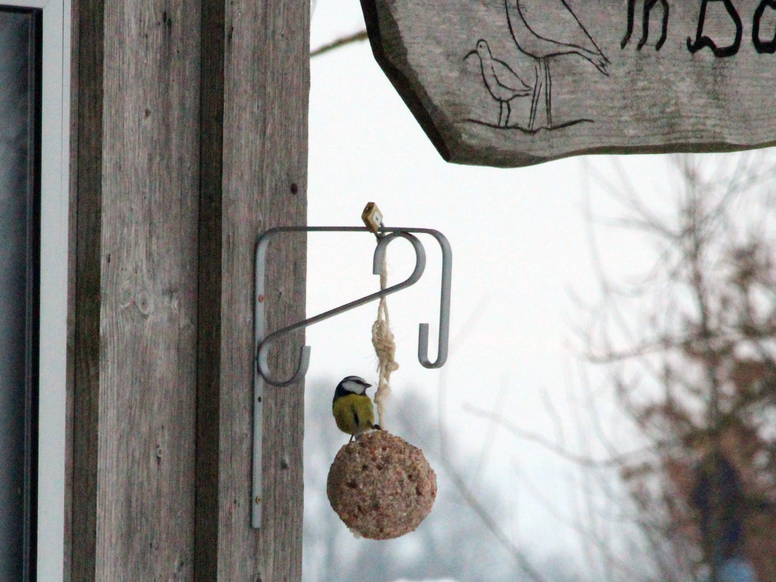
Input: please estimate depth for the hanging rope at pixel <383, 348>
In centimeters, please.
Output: I'd estimate 202 cm.
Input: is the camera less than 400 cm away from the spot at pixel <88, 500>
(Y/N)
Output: Y.
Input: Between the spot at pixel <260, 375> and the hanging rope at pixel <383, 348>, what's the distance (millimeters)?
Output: About 162 mm.
